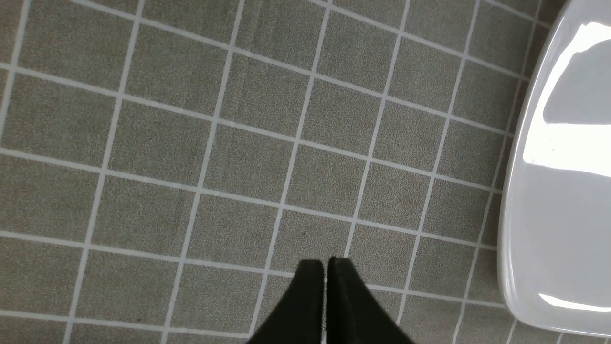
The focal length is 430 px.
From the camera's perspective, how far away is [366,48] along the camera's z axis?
269mm

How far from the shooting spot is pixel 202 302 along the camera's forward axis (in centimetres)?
25.1

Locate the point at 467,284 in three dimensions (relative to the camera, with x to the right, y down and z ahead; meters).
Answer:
(0.113, 0.075, 0.306)

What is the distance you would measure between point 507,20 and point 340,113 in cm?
13.7

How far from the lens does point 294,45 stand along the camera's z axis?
255mm

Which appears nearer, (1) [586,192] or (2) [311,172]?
(2) [311,172]

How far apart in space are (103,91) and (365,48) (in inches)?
6.01

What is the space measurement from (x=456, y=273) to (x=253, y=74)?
192 millimetres

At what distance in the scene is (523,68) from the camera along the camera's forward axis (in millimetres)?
302

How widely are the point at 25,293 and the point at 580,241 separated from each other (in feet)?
1.198

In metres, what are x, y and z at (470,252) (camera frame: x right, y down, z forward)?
(0.114, 0.053, 0.304)

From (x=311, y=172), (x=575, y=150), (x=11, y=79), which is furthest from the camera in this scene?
(x=575, y=150)

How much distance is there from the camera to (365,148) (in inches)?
10.77

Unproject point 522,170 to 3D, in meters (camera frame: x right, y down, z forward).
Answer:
(0.147, -0.005, 0.296)

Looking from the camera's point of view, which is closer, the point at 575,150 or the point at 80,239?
the point at 80,239

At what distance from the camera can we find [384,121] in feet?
0.906

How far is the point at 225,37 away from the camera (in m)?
0.243

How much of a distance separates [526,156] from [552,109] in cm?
3.8

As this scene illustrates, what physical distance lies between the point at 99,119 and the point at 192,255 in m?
0.089

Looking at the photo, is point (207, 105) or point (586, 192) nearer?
point (207, 105)

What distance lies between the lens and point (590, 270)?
331 mm

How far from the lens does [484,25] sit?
11.44 inches

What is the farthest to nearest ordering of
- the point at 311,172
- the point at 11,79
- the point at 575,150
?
1. the point at 575,150
2. the point at 311,172
3. the point at 11,79
